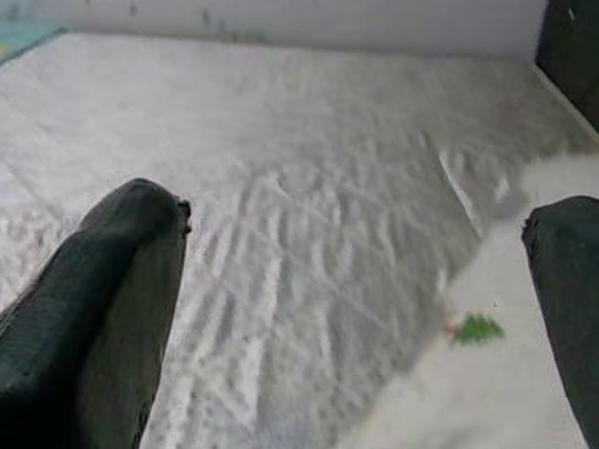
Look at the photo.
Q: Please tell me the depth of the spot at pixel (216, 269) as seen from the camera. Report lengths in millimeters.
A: 688
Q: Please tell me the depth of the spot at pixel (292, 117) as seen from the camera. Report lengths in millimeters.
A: 1042
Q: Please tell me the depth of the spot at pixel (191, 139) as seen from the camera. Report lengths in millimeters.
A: 955
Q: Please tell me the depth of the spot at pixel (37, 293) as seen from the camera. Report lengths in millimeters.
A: 66
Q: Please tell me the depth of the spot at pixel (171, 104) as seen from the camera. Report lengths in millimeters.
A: 1070
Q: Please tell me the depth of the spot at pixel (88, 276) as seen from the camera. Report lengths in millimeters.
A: 67
